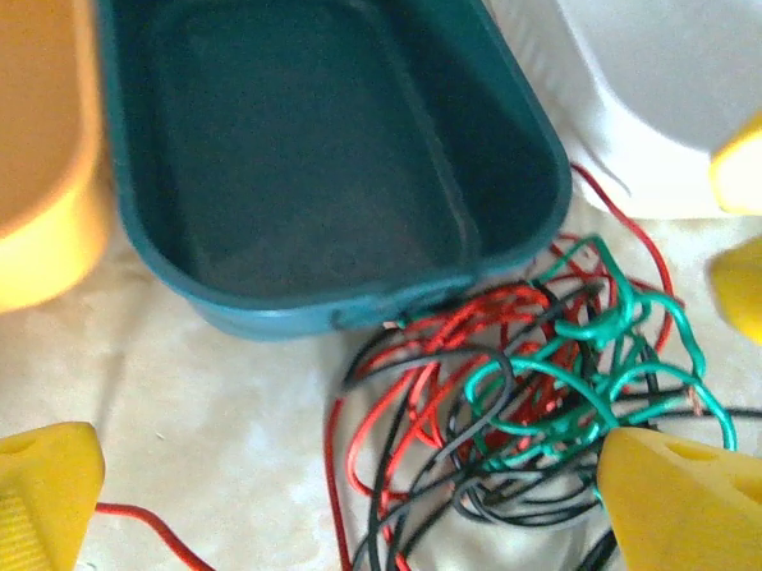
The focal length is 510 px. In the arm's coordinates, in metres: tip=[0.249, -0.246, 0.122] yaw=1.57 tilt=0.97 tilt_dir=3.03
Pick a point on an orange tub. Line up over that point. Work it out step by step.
Orange tub: at (8, 136)
Spot straight below the gripper: (299, 499)
Gap right in the picture ≈ -0.148 m
Gap up in the picture ≈ 0.153 m
Picture right, in the arm's axes = (cos(yaw), sin(yaw)) = (cos(1.57), sin(1.57)) = (0.001, 1.000)
Picture up, in the arm's axes = (-sin(yaw), cos(yaw)) = (-1.000, 0.001)
Move = gap right × picture right + gap up × picture up = -0.148 × (0.001, 1.000) + 0.153 × (-1.000, 0.001) = (-0.153, -0.148) m
Goal = tip + move = (0.249, -0.246) + (-0.153, -0.148) = (0.096, -0.394) m
Distance to move = √((-0.153)² + (-0.148)²) = 0.213 m
Lined up already (within 0.02 m)? 0.213 ≥ 0.02, so no
